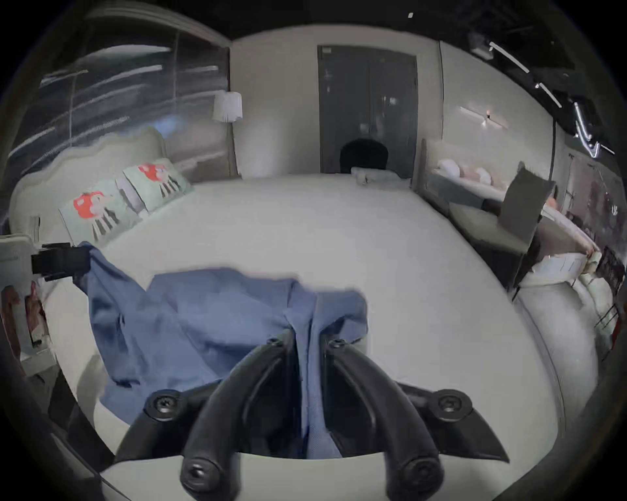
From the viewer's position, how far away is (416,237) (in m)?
0.463

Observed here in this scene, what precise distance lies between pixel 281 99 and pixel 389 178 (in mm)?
2296

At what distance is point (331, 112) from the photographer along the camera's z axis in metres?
2.162

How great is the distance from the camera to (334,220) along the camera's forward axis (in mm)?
554

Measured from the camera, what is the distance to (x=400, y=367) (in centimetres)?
19.2

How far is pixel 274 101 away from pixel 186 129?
134.1cm

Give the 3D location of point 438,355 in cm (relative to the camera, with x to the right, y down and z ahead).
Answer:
(17.4, 14.6, 19.4)

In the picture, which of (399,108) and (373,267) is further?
(399,108)

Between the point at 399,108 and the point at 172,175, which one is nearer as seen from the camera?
the point at 172,175

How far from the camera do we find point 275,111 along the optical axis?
2.195 metres

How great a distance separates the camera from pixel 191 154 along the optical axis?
5.470 ft

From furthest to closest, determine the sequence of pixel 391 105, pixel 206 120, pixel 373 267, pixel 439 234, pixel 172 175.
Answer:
pixel 391 105
pixel 206 120
pixel 172 175
pixel 439 234
pixel 373 267

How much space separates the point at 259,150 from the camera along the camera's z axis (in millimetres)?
2534

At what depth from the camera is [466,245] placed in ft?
1.408

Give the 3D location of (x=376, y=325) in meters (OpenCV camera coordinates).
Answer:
(0.093, 0.109, 0.251)

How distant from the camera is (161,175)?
90.3cm

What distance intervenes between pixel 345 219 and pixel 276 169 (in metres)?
2.527

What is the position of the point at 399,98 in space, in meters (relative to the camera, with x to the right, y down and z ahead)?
(1.240, -2.221, 1.886)

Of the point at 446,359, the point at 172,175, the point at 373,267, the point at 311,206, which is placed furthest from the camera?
the point at 172,175

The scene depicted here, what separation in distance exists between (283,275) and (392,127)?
2877mm

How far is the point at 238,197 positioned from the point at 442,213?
2159 mm

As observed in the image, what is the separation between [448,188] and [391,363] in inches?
89.53
